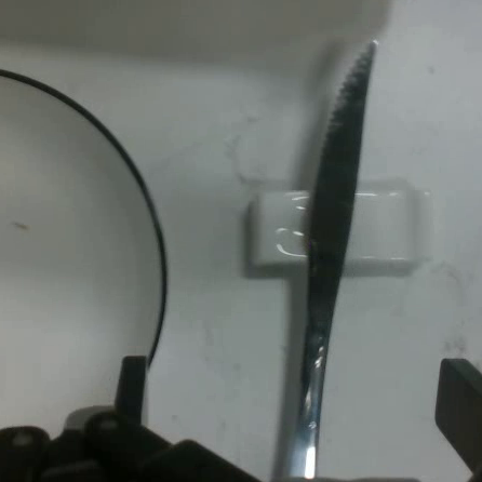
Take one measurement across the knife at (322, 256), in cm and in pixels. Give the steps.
Actual size: about 1.5 cm
Edges: (308, 255), (344, 260)
Size in pixels = sqrt((344 - 308)^2 + (260 - 255)^2) = 36 px
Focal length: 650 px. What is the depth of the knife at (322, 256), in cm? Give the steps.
Depth = focal length * actual size / size in pixels = 650 * 1.5 / 36 = 27.1 cm
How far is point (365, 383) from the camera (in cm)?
27.8
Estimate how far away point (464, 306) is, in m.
0.280
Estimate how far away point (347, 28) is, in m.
0.294
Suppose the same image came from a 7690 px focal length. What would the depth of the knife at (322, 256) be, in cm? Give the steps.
Depth = focal length * actual size / size in pixels = 7690 * 1.5 / 36 = 320.4 cm
